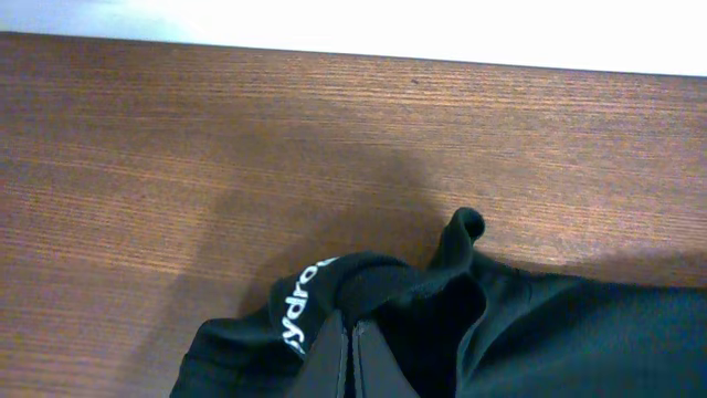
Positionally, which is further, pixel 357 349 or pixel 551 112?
pixel 551 112

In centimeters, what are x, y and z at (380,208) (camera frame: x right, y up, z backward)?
(1.6, -0.5, -21.6)

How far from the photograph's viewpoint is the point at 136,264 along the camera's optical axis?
216 millimetres

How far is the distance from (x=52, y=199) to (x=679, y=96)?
0.395m

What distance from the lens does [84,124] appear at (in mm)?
229

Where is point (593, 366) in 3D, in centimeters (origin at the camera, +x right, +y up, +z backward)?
(13.1, -9.1, -19.4)

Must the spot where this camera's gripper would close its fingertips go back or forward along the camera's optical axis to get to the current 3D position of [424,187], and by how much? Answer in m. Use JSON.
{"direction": "forward", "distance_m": 0.121}

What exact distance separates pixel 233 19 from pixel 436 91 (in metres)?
0.129

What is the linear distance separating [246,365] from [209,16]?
0.659 feet

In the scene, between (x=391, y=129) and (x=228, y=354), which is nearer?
(x=228, y=354)

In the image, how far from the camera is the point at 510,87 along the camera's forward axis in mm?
221

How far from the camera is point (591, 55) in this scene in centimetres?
20.9

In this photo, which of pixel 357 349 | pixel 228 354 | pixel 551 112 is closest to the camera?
pixel 357 349

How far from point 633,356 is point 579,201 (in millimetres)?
89

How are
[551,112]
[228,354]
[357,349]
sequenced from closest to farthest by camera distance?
[357,349] → [228,354] → [551,112]

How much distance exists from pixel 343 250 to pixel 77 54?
21.8cm

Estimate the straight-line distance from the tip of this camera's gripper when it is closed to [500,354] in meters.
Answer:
0.137

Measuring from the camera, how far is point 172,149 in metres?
0.225

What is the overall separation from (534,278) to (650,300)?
63 mm

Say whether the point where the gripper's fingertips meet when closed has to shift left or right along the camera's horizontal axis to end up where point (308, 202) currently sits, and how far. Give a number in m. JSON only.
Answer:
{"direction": "left", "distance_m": 0.027}

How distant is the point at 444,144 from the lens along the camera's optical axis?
219mm

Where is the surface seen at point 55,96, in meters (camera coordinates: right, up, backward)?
(-0.195, 0.067, -0.232)

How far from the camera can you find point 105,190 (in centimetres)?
22.3

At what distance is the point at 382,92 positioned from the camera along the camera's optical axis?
22.4 centimetres

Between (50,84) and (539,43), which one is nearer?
(539,43)

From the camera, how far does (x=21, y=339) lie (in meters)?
0.213

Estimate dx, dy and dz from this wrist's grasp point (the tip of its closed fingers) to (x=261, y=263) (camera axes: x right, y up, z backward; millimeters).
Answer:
(-55, -4, -119)
